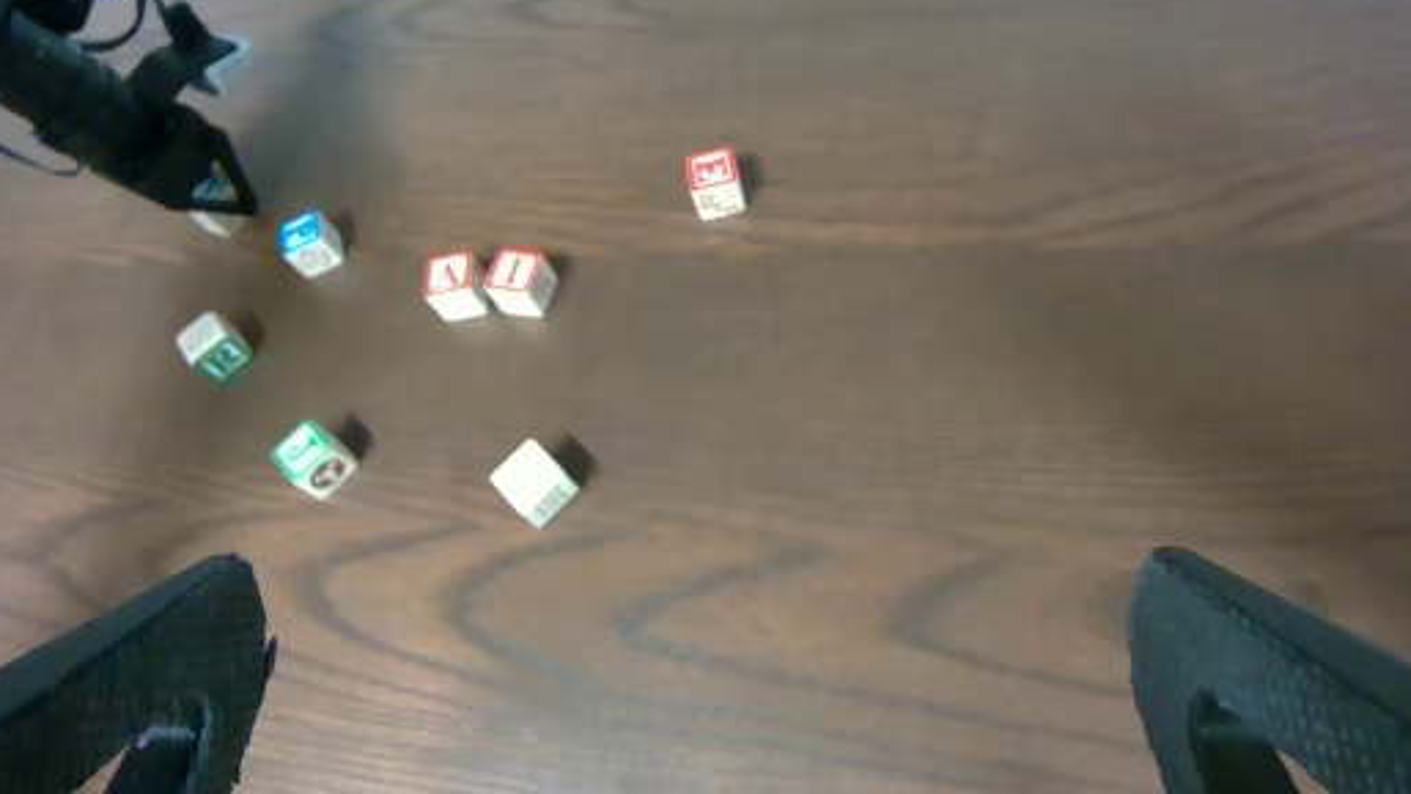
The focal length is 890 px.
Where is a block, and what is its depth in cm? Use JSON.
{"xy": [531, 476], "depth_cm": 47.5}
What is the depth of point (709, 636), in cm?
43.6
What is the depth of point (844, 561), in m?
0.439
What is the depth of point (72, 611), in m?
0.533
